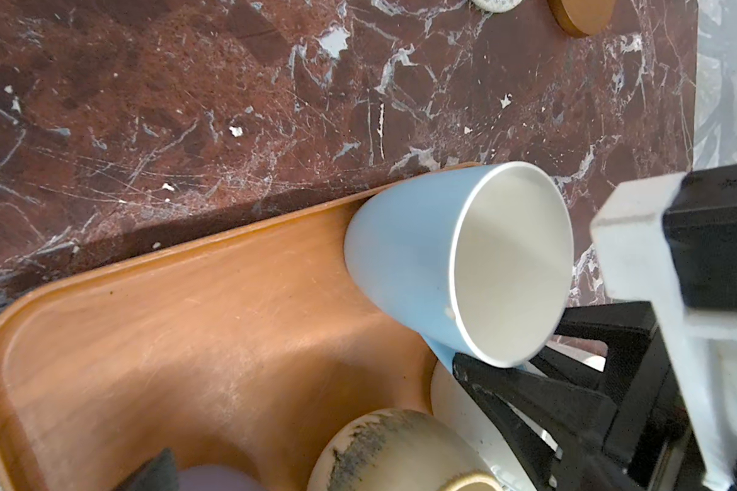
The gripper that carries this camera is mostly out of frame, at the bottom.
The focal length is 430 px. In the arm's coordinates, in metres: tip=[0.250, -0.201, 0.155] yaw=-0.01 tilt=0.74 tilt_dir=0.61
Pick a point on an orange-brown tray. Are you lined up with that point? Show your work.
Orange-brown tray: at (216, 349)
Where the gripper would land if lowered vertically: (196, 334)
Offset right in the image ~ 0.009 m
Offset up in the image ~ -0.009 m
Image right, in the arm's axes = (cos(yaw), sin(yaw)) = (cos(-0.01), sin(-0.01)) = (1.000, -0.010)
Image up, in the arm's axes = (-sin(yaw), cos(yaw)) = (0.010, 1.000)
Move = offset right * image right + offset up * image up = 0.009 * (1.000, -0.010) + (-0.009) * (0.010, 1.000) = (0.009, -0.009) m
New position = tip + move = (0.250, -0.201) + (0.009, -0.009) = (0.259, -0.210) m
Distance to move = sqrt(0.009**2 + (-0.009)**2) = 0.013 m
Lined up (within 0.02 m)? 0.013 < 0.02, so yes
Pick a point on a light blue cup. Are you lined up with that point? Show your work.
Light blue cup: at (443, 223)
Where the gripper would land if lowered vertically: (196, 334)
Offset right in the image ~ 0.070 m
Offset up in the image ~ 0.052 m
Image right, in the arm's axes = (cos(yaw), sin(yaw)) = (cos(-0.01), sin(-0.01)) = (1.000, -0.010)
Image up, in the arm's axes = (-sin(yaw), cos(yaw)) = (0.010, 1.000)
Move = offset right * image right + offset up * image up = 0.070 * (1.000, -0.010) + 0.052 * (0.010, 1.000) = (0.071, 0.051) m
New position = tip + move = (0.250, -0.201) + (0.071, 0.051) = (0.321, -0.150) m
Distance to move = sqrt(0.071**2 + 0.051**2) = 0.087 m
Lined up (within 0.02 m)? 0.087 >= 0.02, so no
